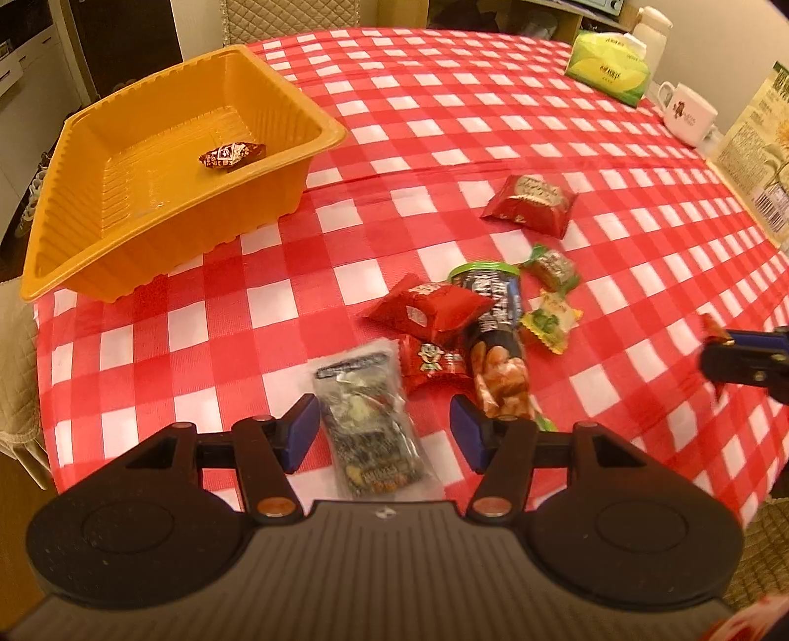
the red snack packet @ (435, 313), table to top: 36 millimeters
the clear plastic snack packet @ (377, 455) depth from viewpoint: 155 millimeters
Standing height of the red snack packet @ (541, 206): 30 millimeters
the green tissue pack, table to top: 89 millimeters
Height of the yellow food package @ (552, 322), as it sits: 15 millimeters
